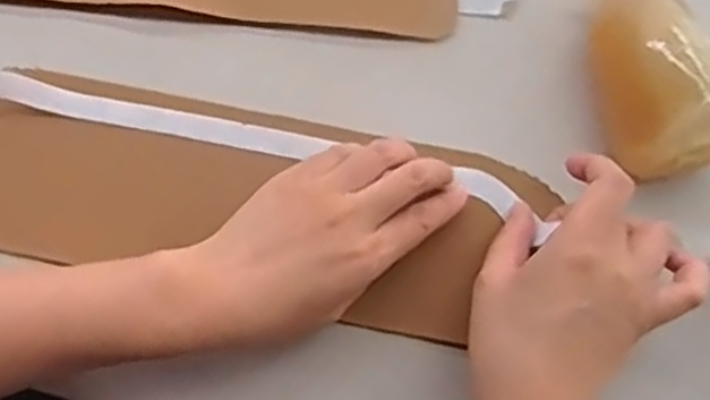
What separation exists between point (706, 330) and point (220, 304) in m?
0.27

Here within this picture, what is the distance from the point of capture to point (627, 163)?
1.492ft

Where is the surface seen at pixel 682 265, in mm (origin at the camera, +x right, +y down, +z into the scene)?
(160, 33, 420)

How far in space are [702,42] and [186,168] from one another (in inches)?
11.27

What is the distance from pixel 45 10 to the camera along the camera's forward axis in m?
0.48

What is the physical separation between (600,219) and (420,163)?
90 mm

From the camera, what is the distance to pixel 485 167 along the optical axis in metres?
0.48

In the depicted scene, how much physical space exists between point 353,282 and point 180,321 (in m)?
0.09

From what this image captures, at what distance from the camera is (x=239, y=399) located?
427 mm

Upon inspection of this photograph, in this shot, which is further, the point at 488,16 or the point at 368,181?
the point at 488,16

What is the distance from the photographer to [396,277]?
44.5 cm

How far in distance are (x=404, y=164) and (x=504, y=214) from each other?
75 millimetres

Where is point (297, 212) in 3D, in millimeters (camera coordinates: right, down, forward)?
(-30, 6, 403)

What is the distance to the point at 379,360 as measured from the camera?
433 millimetres

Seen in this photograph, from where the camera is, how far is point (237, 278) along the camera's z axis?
0.39 m

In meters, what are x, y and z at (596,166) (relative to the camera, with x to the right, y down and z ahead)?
(0.120, -0.017, 0.423)

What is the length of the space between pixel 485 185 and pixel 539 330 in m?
0.11

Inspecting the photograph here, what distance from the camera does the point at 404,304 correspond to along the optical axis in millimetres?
441

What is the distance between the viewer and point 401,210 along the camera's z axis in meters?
0.42
